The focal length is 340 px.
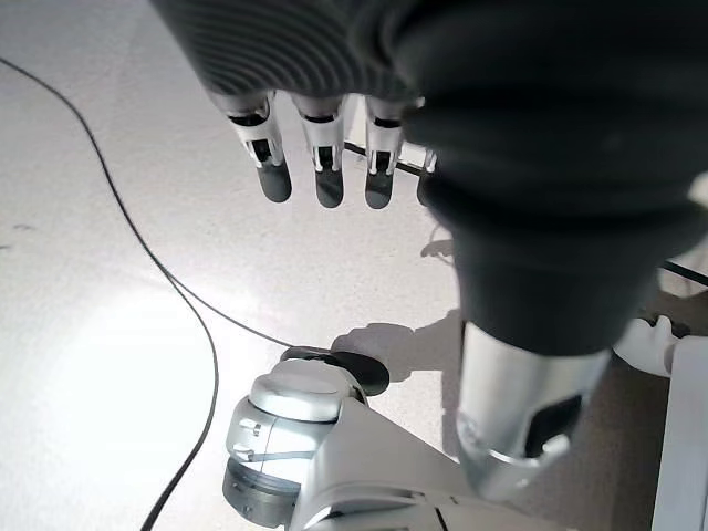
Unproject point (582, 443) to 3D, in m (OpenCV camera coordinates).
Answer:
(0.439, 0.284, 0.639)

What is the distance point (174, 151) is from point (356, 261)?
401 mm

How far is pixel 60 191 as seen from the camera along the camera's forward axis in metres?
0.626

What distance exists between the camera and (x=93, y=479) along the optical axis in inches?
22.17

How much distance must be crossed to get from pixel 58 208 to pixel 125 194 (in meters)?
0.121

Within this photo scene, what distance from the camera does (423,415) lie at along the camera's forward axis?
2.015 ft

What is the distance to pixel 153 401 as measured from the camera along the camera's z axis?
583 mm

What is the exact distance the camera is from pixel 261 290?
618 millimetres

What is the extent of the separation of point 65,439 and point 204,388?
0.784ft

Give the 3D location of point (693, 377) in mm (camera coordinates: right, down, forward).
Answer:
(551, 138, 542)

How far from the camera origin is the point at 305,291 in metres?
0.624

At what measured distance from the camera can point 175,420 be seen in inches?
22.79

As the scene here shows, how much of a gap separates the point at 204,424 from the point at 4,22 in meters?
0.884

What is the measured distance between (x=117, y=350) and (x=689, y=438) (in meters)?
0.937

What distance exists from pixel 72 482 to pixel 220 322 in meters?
0.350

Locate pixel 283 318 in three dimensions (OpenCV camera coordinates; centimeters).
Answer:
(-11.9, 4.7, 61.4)

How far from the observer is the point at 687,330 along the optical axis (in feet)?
2.277

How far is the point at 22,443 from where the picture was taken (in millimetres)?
567
